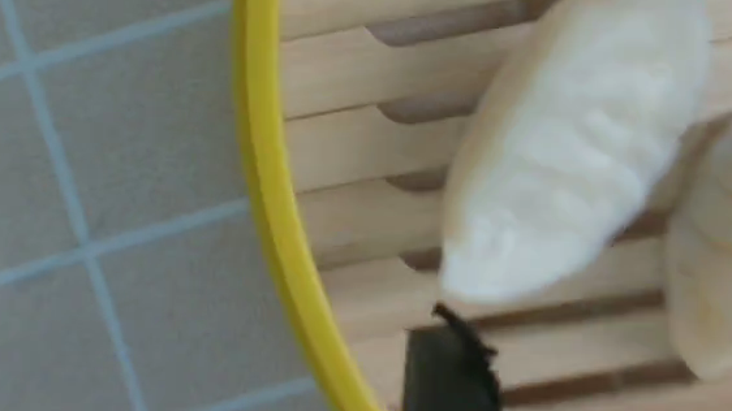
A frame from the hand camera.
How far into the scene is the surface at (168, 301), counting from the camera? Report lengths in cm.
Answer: 24.2cm.
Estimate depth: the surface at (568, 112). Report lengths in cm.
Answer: 20.5cm.
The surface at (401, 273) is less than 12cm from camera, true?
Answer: No.
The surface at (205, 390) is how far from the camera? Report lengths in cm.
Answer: 24.6cm.
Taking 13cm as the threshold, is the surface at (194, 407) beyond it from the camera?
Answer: Yes.
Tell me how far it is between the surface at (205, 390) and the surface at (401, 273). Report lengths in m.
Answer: 0.054m.
